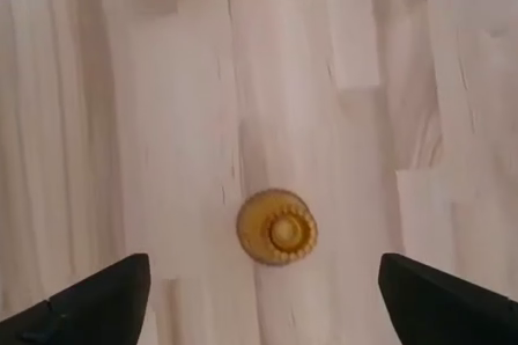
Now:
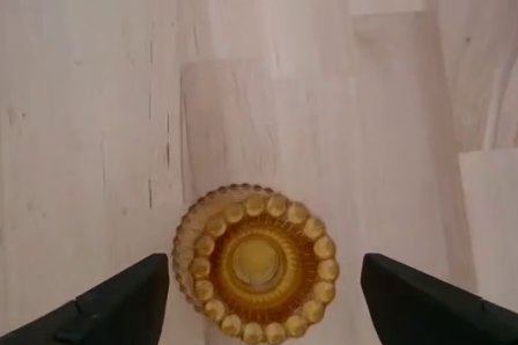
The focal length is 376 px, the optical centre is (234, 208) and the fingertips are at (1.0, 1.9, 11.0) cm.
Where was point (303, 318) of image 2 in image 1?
[304, 251]
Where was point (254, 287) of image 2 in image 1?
[284, 240]
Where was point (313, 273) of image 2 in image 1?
[308, 234]
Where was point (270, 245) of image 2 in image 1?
[290, 222]
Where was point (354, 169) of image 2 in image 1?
[336, 180]
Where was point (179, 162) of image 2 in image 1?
[239, 176]
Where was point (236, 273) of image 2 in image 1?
[280, 237]
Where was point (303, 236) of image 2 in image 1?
[304, 220]
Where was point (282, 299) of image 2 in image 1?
[296, 244]
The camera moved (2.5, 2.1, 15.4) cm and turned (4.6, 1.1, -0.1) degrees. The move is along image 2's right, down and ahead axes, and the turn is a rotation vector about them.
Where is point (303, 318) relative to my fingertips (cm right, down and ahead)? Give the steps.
Match in image 1: (304, 251)
Lens distortion: small, but the point shifts too little to triangulate reliably
Depth ≈ 9.5 cm
Right of the camera = (x − centre x) × depth ÷ focal length = (303 − 234) × 9.5 ÷ 376 = 1.7 cm
Down from the camera = (y − centre y) × depth ÷ focal length = (318 − 208) × 9.5 ÷ 376 = 2.8 cm
From the fingertips = (right, down, depth) − fingertips = (1.7, 2.8, 9.5) − (1.0, 1.9, 11.0) = (0.7, 0.9, -1.5) cm
Between the fingers? yes
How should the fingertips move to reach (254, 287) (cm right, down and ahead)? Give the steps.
Match in image 1: (284, 240)
Lens distortion: small, but the point shifts too little to triangulate reliably
Depth ≈ 9.8 cm
Right of the camera = (x − centre x) × depth ÷ focal length = (254 − 234) × 9.8 ÷ 376 = 0.5 cm
Down from the camera = (y − centre y) × depth ÷ focal length = (287 − 208) × 9.8 ÷ 376 = 2.1 cm
From the fingertips = (right, down, depth) − fingertips = (0.5, 2.1, 9.8) − (1.0, 1.9, 11.0) = (-0.5, 0.2, -1.2) cm
Between the fingers? yes
